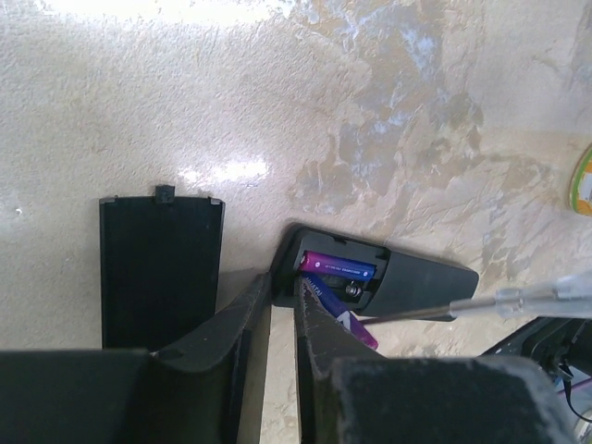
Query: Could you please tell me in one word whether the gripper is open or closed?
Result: Open
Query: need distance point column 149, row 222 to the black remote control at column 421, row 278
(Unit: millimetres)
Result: The vector from point column 149, row 222 to the black remote control at column 421, row 278 has a length of 145 mm.
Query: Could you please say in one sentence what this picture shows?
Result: A black gripper is over a pale, patchy surface where a black device with an open battery compartment holds purple batteries, with a flat black panel to its left and a thin metallic rod reaching in from the right.
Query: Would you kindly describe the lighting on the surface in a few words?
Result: Bright, with glare near the top
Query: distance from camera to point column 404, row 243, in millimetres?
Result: Seen from the camera, point column 404, row 243 lies at a depth of 199 mm.
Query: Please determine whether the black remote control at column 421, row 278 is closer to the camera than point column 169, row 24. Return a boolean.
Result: False
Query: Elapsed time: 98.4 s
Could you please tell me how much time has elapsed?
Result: 98.4 seconds
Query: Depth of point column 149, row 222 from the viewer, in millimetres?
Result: The depth at point column 149, row 222 is 114 mm.
